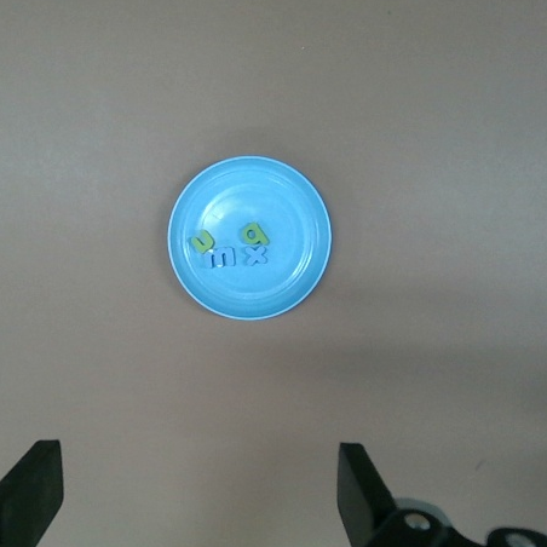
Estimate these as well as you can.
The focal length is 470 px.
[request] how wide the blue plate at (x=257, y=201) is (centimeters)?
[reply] The blue plate at (x=257, y=201): about 20.0 cm.
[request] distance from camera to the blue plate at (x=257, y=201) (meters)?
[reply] Estimated at 0.586 m.
